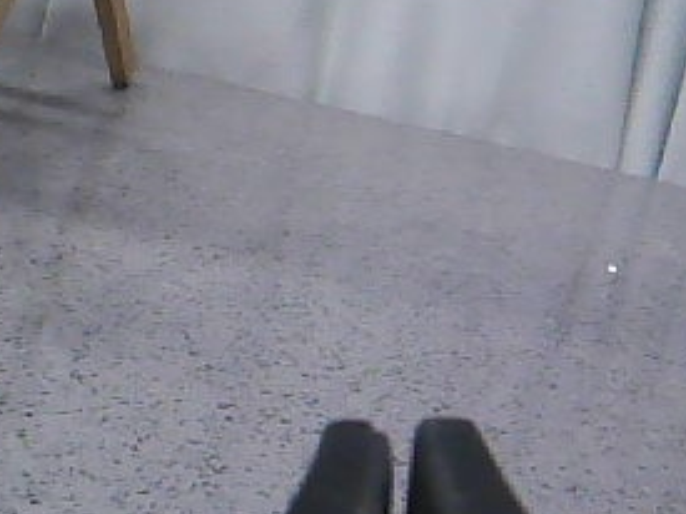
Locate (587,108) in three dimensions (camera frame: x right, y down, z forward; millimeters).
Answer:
(153, -93, 759)

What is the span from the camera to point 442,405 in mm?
409

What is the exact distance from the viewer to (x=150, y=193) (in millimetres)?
555

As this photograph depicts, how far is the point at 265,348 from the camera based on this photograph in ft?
1.400

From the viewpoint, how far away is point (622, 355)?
0.481 m

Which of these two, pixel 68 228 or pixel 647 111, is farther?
pixel 647 111

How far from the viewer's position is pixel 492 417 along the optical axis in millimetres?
409

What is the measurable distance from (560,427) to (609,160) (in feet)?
1.280

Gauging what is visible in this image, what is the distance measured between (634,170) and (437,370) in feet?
1.261

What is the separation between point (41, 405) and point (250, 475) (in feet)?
0.214

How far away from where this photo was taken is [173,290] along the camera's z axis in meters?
0.456

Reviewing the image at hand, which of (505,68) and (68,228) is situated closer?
(68,228)

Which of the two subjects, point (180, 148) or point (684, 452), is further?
point (180, 148)

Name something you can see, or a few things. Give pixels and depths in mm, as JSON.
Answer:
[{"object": "bare counter", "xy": [228, 330], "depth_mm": 433}]

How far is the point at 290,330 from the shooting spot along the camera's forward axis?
1.456ft

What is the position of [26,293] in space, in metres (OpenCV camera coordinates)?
(-0.108, 0.012, 0.430)

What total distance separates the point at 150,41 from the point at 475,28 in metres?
0.206

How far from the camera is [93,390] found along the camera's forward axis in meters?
0.376
